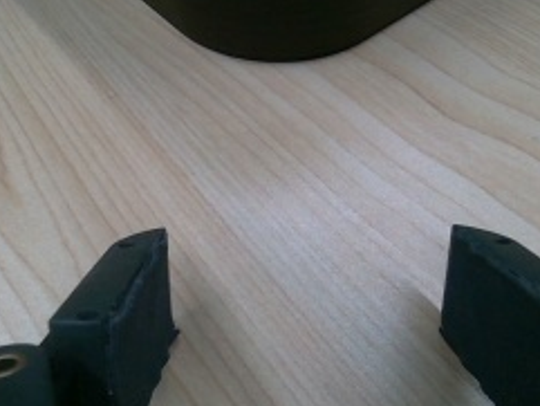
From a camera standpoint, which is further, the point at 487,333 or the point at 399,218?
the point at 399,218

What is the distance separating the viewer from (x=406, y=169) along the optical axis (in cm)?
12.9

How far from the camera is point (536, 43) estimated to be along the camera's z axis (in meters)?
0.156

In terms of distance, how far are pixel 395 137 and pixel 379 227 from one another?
0.030 metres

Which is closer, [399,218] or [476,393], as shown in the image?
[476,393]

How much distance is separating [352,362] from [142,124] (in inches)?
3.36

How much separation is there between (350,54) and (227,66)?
0.038 meters

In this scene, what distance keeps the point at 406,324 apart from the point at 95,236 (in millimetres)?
76

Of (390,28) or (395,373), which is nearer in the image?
(395,373)

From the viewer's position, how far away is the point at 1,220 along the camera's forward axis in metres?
0.121

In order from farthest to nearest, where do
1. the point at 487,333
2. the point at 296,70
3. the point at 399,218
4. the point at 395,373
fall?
the point at 296,70 → the point at 399,218 → the point at 395,373 → the point at 487,333

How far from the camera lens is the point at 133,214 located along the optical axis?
0.398 feet

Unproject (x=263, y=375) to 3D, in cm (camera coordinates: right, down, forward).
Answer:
(-0.1, 3.6, 9.9)

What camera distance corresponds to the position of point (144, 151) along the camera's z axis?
132mm

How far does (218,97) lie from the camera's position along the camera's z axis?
14.4 cm

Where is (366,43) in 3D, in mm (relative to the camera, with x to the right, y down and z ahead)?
(30, -50, 157)

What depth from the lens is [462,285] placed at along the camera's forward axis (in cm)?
8.6

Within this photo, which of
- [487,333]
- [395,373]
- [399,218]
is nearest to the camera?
[487,333]

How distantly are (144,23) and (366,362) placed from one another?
0.127 m

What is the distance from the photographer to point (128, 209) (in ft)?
0.400

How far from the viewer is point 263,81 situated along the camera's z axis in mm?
147

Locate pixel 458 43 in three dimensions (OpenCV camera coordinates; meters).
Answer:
(0.060, -0.050, 0.157)

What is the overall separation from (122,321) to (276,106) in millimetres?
94
